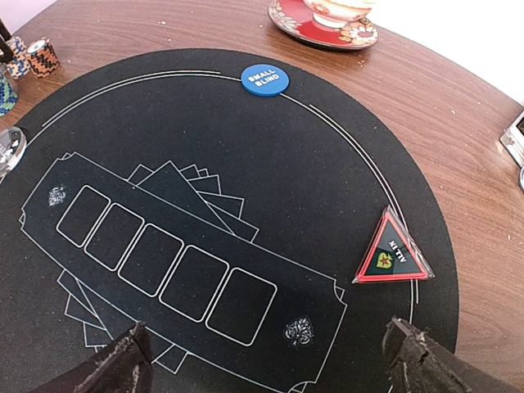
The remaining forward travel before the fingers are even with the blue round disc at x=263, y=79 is 22.7 centimeters.
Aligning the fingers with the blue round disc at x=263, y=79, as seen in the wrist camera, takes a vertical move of 8.7 centimeters up.
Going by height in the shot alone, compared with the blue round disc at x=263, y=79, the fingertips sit lower.
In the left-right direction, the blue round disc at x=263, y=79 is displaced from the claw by 0.5 centimeters left.
